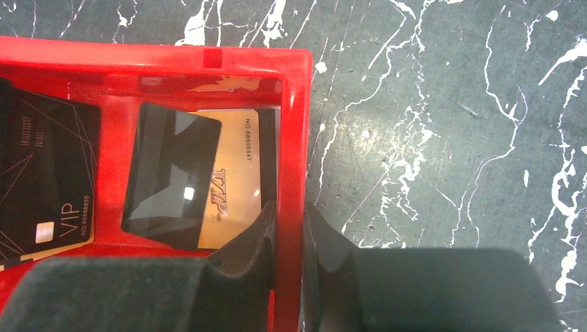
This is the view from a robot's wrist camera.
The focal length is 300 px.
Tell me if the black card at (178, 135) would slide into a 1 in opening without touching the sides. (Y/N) N
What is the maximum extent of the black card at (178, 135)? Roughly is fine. roughly 8 cm
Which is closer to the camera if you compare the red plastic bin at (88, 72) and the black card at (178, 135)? the red plastic bin
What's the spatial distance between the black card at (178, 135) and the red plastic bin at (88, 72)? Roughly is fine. roughly 7 cm
